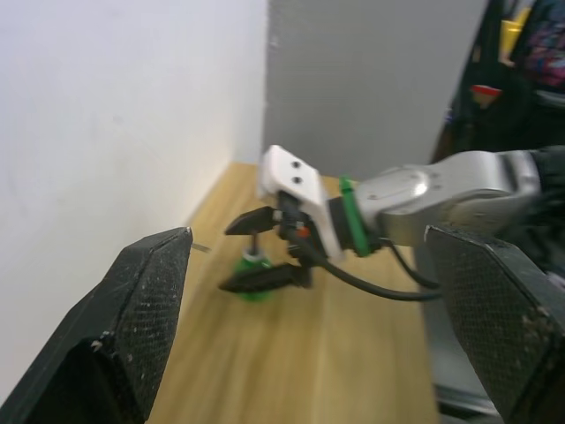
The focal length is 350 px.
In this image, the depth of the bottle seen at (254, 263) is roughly 363mm.
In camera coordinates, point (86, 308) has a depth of 64mm.
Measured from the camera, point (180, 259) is 93mm away.
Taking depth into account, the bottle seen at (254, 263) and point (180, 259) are 274mm apart.
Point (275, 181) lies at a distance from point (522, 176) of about 174mm.
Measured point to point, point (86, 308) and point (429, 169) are 267mm apart.
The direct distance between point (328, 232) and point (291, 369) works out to 125mm.
